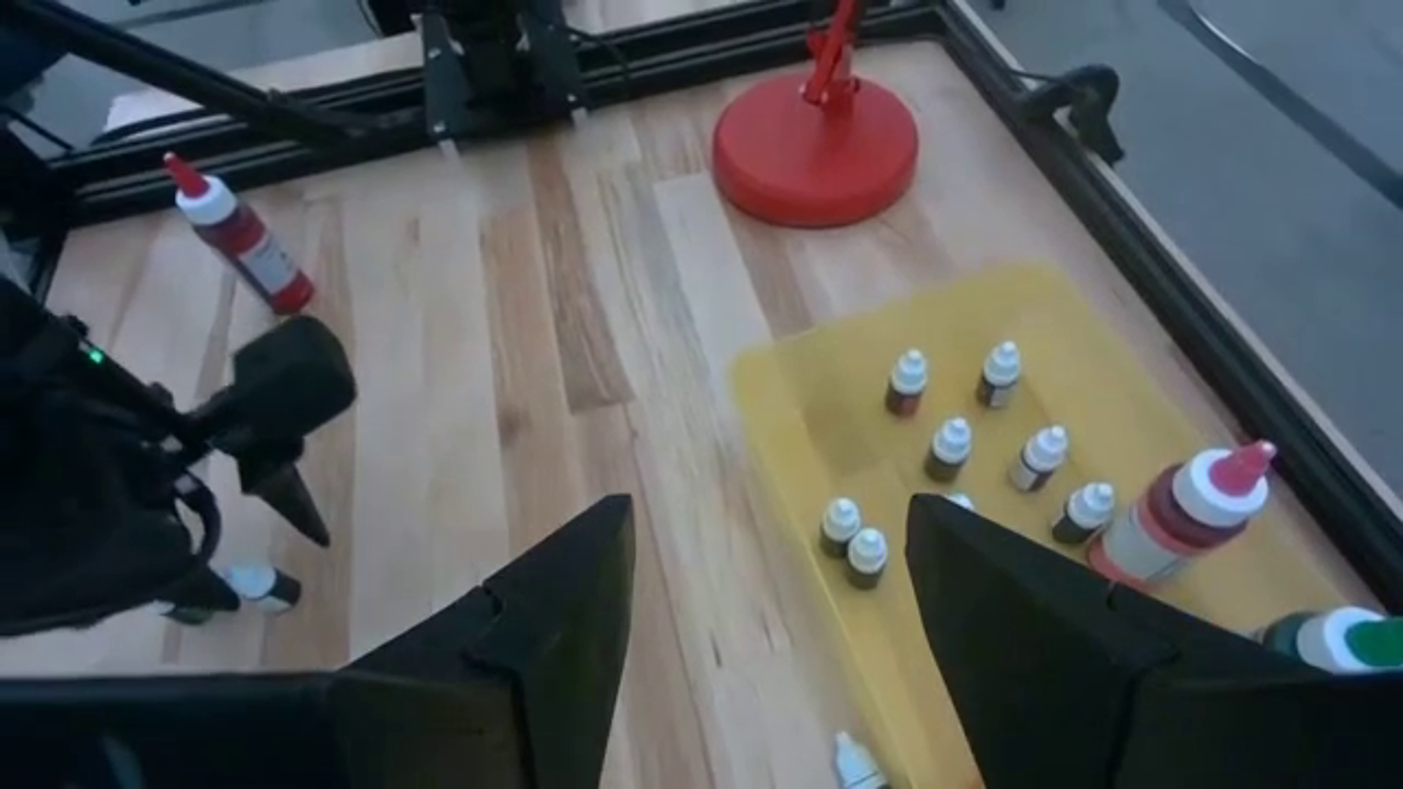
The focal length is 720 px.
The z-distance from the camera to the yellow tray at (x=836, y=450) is 39.8 cm.
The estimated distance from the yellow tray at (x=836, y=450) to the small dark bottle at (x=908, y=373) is 5.8 cm.
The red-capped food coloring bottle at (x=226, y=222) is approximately 3.3 cm in width.
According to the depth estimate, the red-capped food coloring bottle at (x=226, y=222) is 42.3 cm from the camera.
